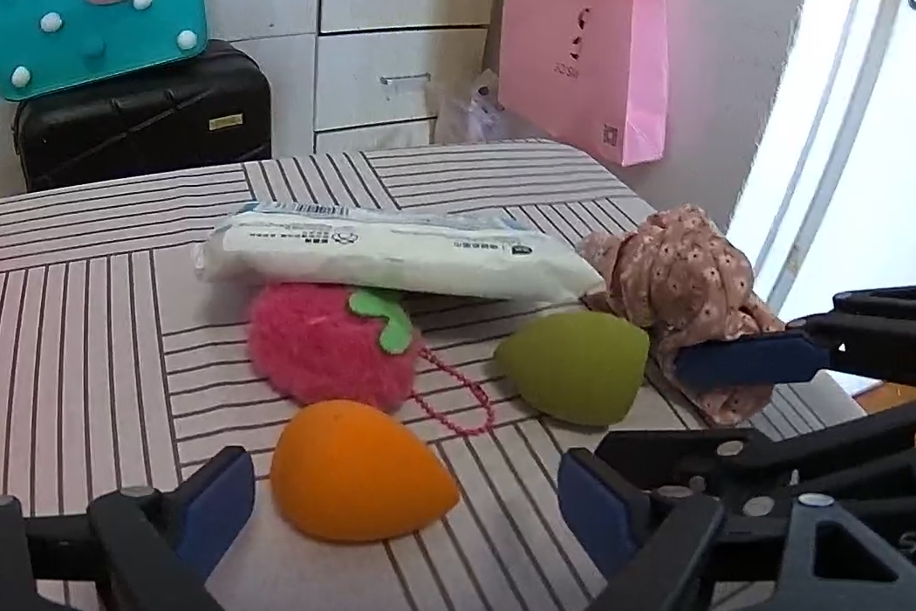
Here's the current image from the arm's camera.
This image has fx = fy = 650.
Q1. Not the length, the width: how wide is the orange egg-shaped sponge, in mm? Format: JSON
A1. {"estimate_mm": 47}

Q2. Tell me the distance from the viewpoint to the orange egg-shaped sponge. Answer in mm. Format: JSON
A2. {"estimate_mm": 162}

